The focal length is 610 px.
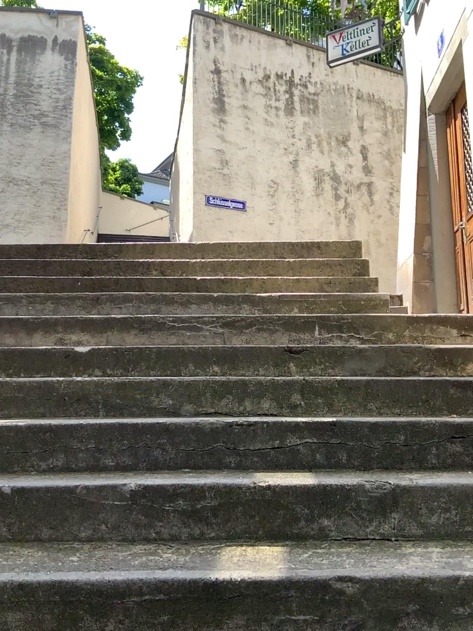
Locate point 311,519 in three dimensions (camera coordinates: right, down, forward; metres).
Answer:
(0.22, 0.59, 1.78)

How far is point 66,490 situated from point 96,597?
43 centimetres

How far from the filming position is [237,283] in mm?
3579

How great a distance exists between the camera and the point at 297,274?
3.72 metres

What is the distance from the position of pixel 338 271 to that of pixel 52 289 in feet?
5.60

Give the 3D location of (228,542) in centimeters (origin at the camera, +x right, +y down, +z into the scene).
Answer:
(-2, 63, 171)

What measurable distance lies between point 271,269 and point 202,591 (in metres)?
2.55

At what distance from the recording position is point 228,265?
390 centimetres

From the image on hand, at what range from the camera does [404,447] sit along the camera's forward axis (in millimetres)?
2114

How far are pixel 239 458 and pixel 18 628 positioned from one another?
0.86 metres

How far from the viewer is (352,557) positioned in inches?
62.5

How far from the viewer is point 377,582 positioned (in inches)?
58.1

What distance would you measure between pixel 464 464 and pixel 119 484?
1.13m

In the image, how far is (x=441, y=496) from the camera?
72.7 inches

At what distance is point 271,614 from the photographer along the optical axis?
146 cm

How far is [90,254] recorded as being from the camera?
4189 mm

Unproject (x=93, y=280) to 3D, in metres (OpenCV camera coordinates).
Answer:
(-0.86, -0.21, 3.69)

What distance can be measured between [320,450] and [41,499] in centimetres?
91
